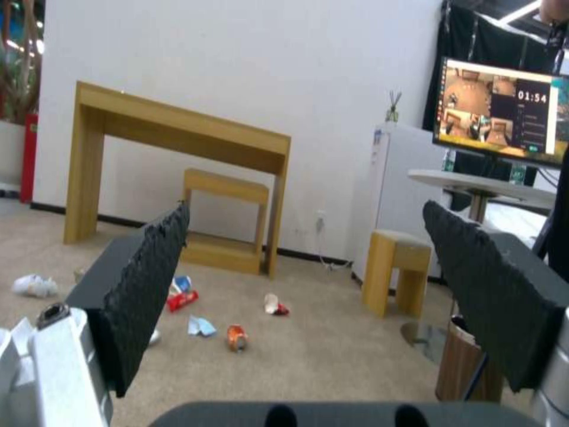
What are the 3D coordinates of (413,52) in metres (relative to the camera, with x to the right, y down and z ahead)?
(1.228, -1.152, 2.715)

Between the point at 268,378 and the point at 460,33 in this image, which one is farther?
the point at 460,33

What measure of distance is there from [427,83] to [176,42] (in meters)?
2.32

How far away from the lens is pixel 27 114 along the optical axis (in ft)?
7.65

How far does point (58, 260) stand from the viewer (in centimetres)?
155.2

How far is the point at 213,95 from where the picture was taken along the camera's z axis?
2.43 m

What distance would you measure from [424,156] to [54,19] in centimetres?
293.0

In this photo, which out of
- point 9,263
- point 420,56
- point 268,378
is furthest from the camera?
point 420,56

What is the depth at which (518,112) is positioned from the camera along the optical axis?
130.6cm

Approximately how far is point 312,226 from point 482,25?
2238 mm

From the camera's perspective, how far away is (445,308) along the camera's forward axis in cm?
227.7

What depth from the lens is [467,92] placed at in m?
1.32

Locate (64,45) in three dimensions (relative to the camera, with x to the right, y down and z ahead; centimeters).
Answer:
(-170.2, -97.4, 220.1)

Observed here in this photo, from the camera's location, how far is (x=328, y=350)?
4.393ft

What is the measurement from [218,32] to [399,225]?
1.88 meters

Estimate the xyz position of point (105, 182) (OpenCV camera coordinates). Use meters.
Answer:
(-1.467, -0.190, 2.341)

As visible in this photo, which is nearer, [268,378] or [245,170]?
[268,378]

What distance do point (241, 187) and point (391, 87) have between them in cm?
169.2

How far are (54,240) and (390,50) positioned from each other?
2.89 metres

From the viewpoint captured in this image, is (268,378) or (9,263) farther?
(9,263)

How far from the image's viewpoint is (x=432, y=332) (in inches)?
70.23

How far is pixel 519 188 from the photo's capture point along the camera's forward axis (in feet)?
4.19

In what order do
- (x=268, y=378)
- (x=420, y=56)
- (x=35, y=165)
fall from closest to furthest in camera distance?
1. (x=268, y=378)
2. (x=35, y=165)
3. (x=420, y=56)
